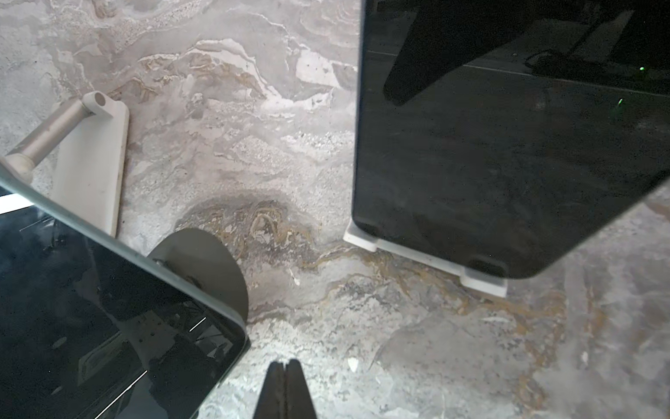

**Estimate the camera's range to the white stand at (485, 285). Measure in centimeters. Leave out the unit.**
13.0

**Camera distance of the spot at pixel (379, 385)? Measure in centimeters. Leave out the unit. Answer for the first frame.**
14.4

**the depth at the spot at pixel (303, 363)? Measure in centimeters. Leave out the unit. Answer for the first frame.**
15.0

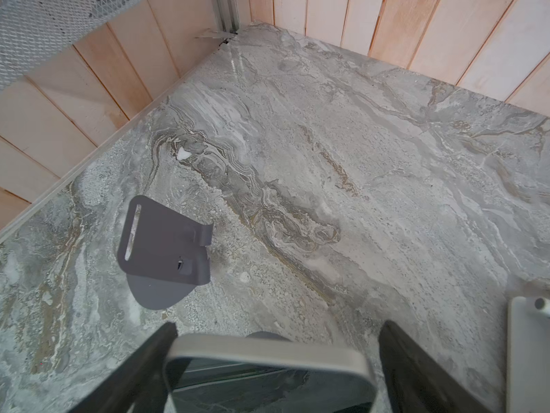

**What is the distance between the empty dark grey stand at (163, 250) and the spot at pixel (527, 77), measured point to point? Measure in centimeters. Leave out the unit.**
46.5

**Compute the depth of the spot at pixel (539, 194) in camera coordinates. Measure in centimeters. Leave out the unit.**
25.6

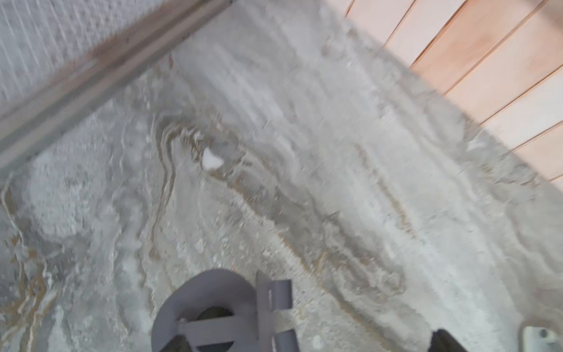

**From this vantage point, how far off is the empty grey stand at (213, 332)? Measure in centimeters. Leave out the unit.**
24.1

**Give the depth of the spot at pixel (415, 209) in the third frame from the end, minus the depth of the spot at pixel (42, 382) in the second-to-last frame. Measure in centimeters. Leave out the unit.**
-9.8

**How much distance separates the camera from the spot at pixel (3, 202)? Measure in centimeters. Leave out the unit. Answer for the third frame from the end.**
6.7

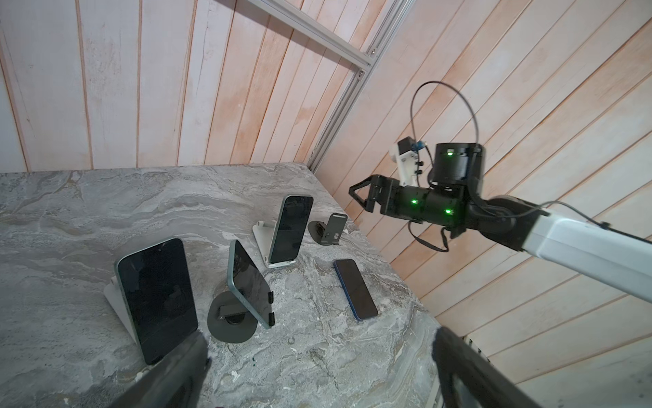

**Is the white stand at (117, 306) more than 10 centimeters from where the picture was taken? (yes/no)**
Yes.

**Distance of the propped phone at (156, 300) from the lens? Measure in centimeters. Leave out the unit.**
27.4

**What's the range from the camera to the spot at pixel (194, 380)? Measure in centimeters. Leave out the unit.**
8.1

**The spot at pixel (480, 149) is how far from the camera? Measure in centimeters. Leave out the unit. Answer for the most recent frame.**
34.7

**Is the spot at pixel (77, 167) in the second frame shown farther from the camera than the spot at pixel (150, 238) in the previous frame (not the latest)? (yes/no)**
Yes.

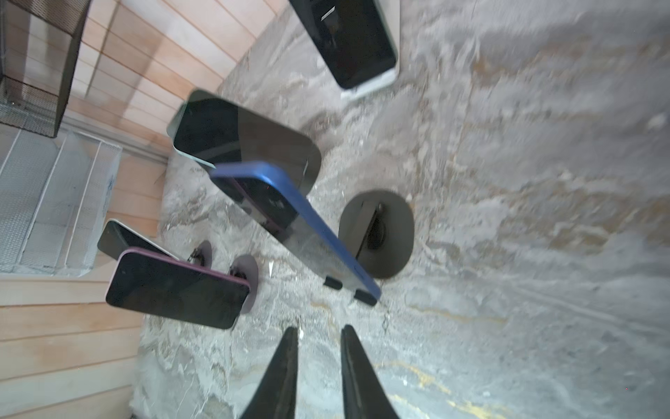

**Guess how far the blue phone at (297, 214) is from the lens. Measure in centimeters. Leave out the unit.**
12.0

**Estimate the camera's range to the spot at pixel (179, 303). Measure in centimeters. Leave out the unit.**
28.0

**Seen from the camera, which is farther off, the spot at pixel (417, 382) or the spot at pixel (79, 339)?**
spot at pixel (79, 339)

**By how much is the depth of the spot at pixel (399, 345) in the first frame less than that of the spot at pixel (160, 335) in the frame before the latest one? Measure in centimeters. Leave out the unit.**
14.0

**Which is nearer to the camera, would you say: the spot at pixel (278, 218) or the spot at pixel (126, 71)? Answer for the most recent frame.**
spot at pixel (278, 218)

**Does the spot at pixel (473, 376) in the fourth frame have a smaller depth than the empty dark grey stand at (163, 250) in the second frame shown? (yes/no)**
Yes.

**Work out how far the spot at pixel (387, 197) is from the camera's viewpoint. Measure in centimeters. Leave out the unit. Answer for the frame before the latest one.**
42.7

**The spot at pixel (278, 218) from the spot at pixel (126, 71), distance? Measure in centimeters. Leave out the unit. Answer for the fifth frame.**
70.0

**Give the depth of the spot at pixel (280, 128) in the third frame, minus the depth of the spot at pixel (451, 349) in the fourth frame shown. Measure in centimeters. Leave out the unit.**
25.2

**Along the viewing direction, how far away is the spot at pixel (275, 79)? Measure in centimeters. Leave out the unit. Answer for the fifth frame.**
42.9

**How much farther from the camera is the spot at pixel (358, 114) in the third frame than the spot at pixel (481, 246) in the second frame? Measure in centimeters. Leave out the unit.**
14.0

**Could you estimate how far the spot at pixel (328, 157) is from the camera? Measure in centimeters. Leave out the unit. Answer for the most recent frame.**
29.9

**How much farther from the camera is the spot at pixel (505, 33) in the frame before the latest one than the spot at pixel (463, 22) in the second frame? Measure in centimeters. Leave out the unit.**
26.0

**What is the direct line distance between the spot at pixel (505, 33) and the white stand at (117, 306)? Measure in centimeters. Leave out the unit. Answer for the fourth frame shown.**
88.8

